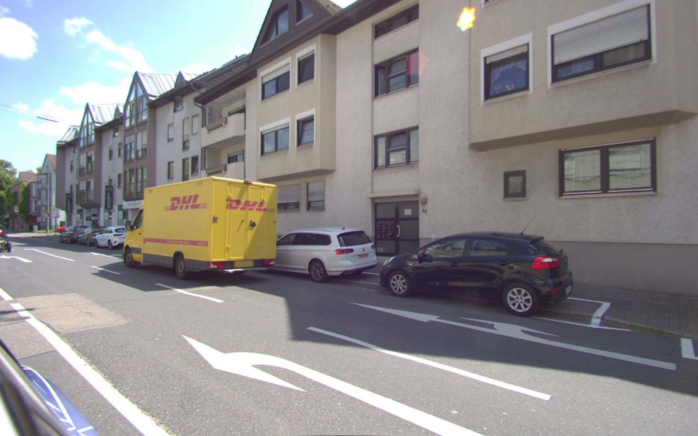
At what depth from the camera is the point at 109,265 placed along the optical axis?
13.7 meters

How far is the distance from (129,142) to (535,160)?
104ft

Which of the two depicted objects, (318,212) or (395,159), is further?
(318,212)

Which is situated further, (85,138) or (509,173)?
(85,138)

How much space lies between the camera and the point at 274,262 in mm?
10434

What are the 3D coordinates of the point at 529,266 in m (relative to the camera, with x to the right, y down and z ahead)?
(3.28, 0.85, 6.39)

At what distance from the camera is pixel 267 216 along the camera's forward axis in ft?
33.4

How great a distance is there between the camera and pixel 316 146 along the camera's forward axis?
1538cm

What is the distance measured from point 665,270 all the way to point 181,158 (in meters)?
26.8

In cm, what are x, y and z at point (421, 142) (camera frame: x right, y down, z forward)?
(267, -249, 1247)

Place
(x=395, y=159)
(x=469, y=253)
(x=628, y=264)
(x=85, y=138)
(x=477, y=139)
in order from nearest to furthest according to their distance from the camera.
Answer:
(x=469, y=253) → (x=628, y=264) → (x=477, y=139) → (x=395, y=159) → (x=85, y=138)

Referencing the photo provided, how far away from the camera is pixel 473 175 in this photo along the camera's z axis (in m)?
11.1

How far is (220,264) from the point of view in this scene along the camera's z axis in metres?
9.11

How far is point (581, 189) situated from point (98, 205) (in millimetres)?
40589

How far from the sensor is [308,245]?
10743 millimetres

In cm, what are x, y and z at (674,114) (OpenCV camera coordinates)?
(701, -211, 767)

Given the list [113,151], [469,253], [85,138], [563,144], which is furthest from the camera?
[85,138]

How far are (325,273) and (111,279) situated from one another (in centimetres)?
593

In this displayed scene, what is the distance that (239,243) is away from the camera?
9.51 metres

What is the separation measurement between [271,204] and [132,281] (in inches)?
167

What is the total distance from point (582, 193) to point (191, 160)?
23528 millimetres

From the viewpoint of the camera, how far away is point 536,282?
6365 mm
